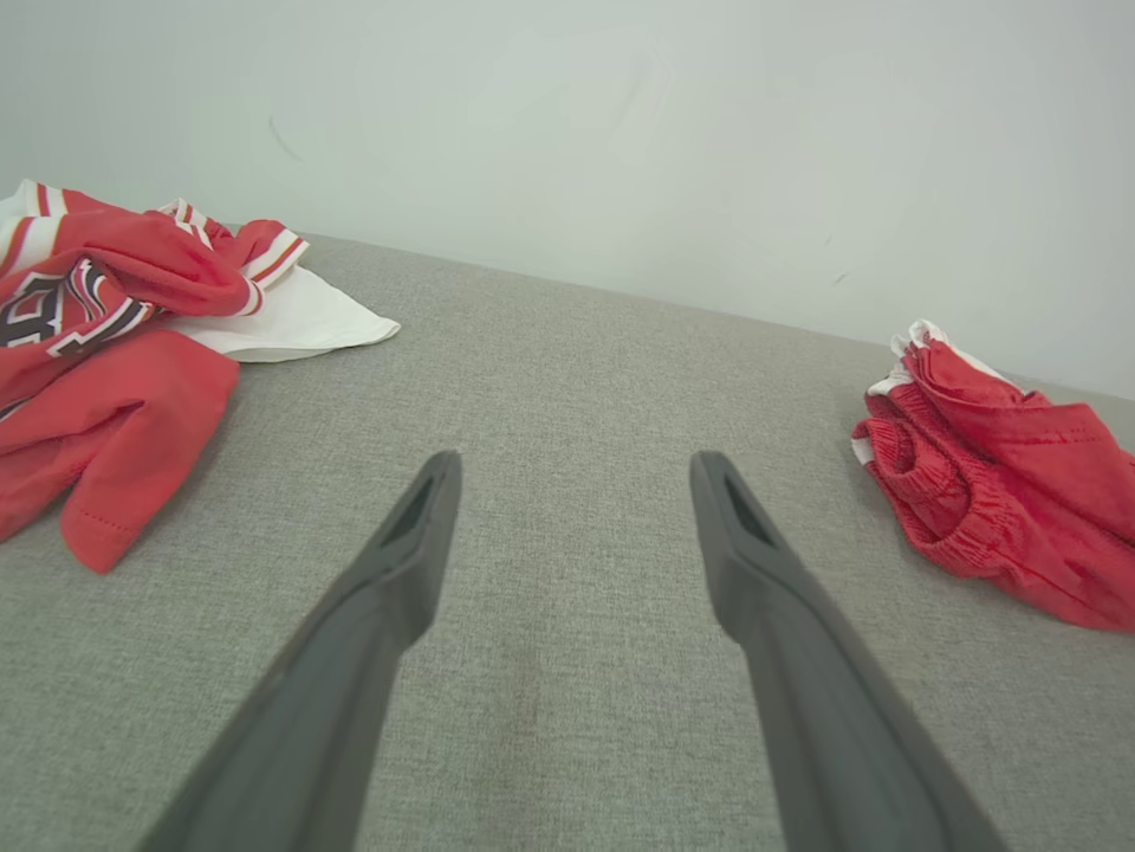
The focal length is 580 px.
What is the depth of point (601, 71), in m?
0.488
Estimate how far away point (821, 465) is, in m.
0.298
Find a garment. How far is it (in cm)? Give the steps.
Pixel: (1035, 510)
Edge pixels: (1013, 595), (1102, 426)
Size in the image = sqrt((1102 - 1013)^2 + (595 - 426)^2) = 191 px
Physical size: about 8.0 cm
Distance from the camera = focal length * physical size / size in the image = 580 * 8.0 / 191 = 24.3 cm
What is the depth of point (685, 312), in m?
0.437
